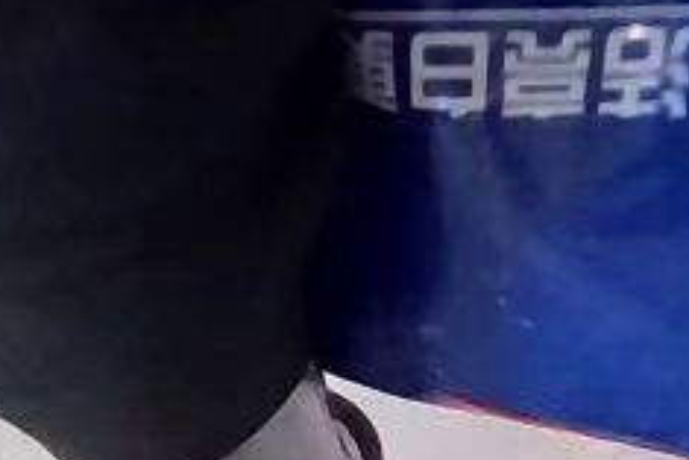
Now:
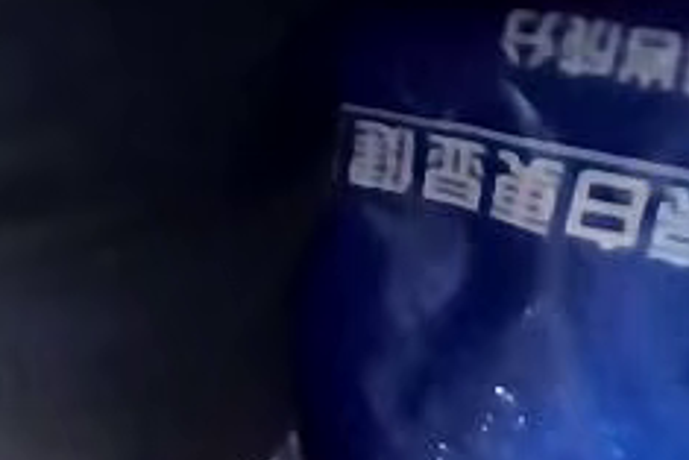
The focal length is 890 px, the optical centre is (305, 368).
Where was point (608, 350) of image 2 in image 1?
moved
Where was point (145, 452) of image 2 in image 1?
on the gripper
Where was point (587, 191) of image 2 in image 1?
moved
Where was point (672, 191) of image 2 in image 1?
moved
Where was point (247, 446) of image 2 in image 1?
on the gripper
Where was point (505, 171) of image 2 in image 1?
moved
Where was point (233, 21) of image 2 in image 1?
on the gripper
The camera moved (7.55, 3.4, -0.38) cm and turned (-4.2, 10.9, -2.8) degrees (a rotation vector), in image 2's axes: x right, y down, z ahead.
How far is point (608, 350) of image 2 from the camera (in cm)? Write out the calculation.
Match in image 1: it moved, so can't triangulate
Estimated depth ≈ 6.8 cm
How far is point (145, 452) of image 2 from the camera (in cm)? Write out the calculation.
Match in image 1: it moves with the camera, so can't triangulate
Estimated depth ≈ 6.9 cm
